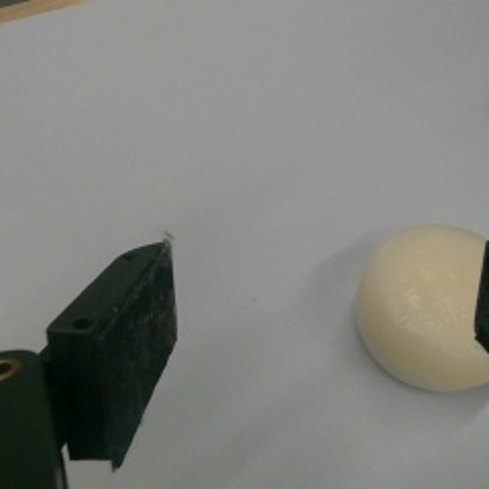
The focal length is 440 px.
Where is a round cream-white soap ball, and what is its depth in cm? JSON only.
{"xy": [414, 304], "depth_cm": 16.3}
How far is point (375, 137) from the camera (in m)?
0.273
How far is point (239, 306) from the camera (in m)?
0.197
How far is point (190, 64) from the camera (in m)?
0.312
